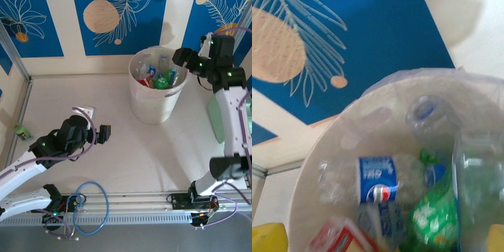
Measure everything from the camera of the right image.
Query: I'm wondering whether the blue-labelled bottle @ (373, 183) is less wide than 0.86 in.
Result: no
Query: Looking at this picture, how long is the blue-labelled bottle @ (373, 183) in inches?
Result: 5.1 in
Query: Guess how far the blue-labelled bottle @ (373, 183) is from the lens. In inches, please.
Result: 10.6 in
